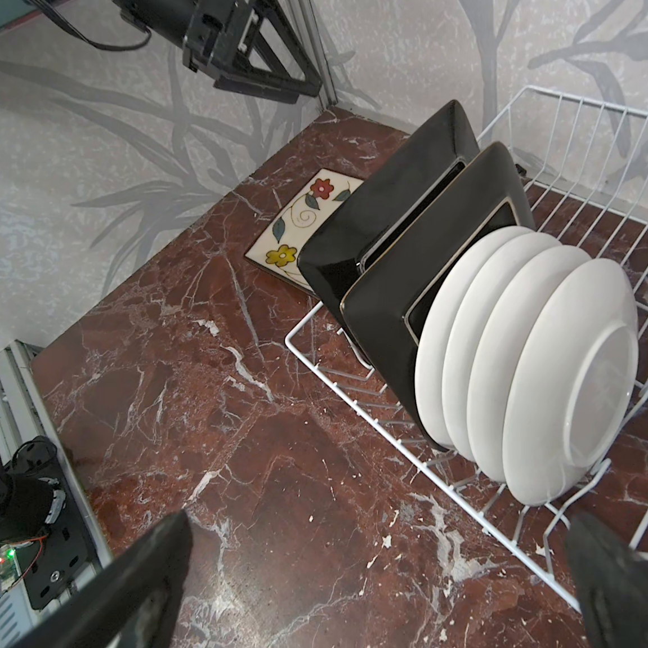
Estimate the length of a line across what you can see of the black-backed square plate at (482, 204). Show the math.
Actual size ~ 20.2 cm
Edge pixels: (379, 371), (502, 145)
Size in pixels = sqrt((502 - 379)**2 + (371 - 145)**2) = 257 px
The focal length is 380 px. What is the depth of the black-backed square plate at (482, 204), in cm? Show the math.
Distance = focal length * actual size / size in pixels = 380 * 20.2 / 257 = 29.9 cm
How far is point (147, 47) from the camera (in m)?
0.591
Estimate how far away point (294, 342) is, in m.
0.520
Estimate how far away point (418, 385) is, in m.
0.300
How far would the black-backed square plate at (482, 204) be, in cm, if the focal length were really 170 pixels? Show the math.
Distance = focal length * actual size / size in pixels = 170 * 20.2 / 257 = 13.4 cm
